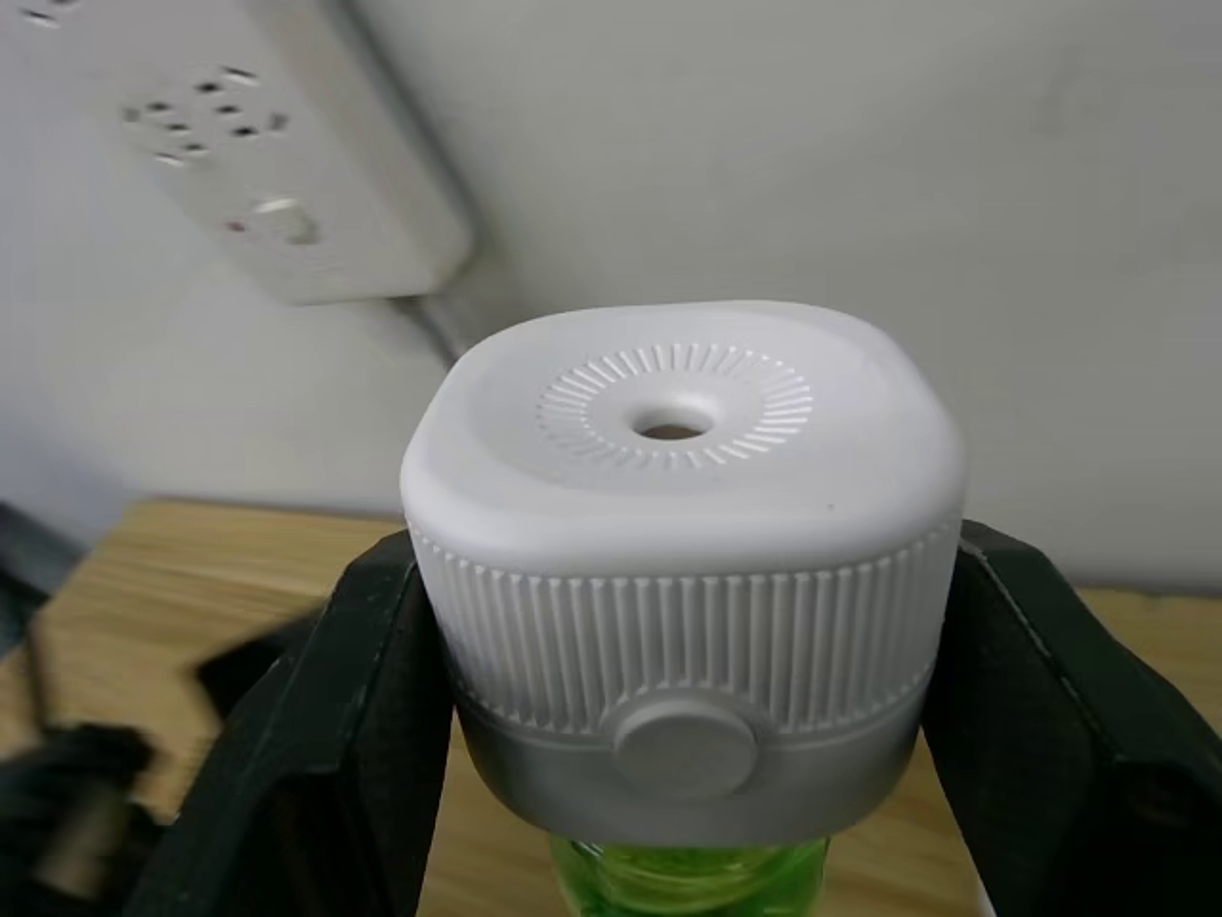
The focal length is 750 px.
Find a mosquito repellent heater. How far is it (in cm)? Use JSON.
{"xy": [684, 518], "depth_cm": 6.1}
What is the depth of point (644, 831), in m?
0.075
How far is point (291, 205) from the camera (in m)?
0.224
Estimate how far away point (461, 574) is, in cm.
6.6
